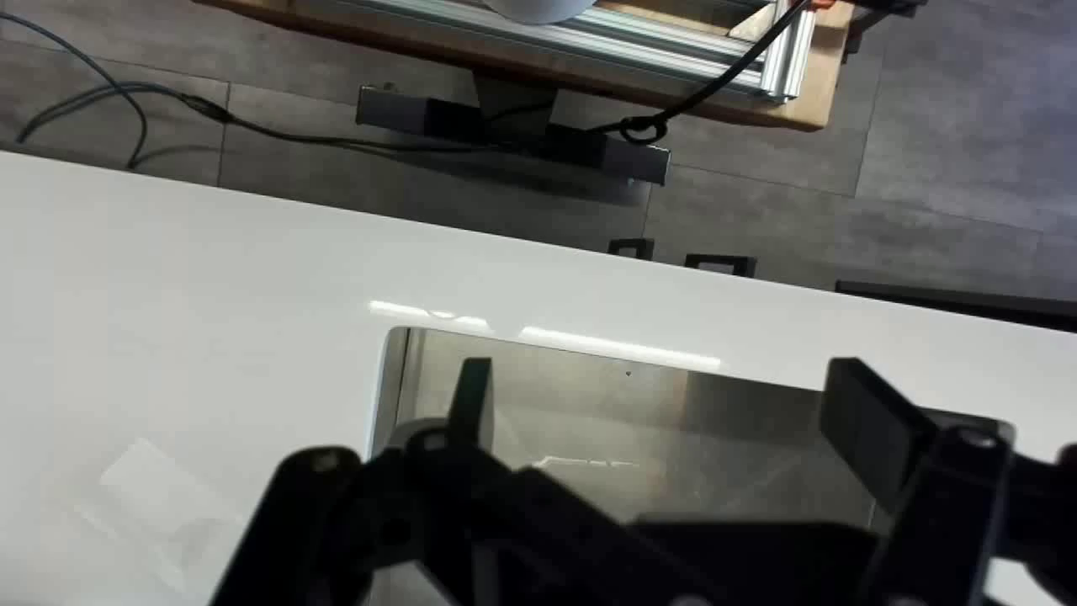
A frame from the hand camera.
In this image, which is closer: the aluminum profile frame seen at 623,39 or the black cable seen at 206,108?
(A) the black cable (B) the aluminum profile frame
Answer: B
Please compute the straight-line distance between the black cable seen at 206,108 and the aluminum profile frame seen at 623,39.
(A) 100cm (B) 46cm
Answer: A
